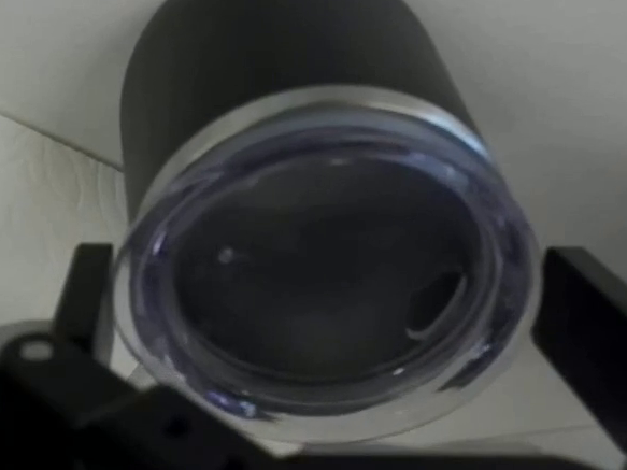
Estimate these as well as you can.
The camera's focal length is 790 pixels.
Depth to point (102, 90), please. I need it in centimeters.
=> 25.5 centimetres
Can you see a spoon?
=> nope
At which pixel can you see the lid, and how far away, in centimeters?
=> (330, 281), 17.0 centimetres
